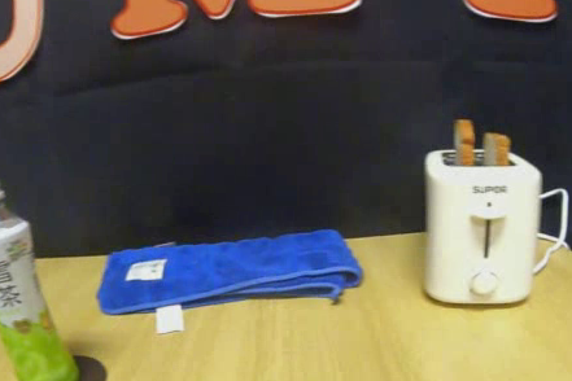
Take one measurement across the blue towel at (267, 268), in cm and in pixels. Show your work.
Real span: about 38.0 cm
Edges: (102, 280), (357, 262)
Span in pixels = sqrt((357 - 102)^2 + (280 - 262)^2) = 256 px
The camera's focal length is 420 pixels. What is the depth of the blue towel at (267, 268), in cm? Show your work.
Distance from the camera = focal length * real span / span in pixels = 420 * 38.0 / 256 = 62.3 cm
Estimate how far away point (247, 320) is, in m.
0.489
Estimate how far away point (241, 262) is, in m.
0.603
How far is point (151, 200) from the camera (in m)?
0.700
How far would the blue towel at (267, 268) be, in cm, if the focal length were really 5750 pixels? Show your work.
Distance from the camera = focal length * real span / span in pixels = 5750 * 38.0 / 256 = 853.5 cm
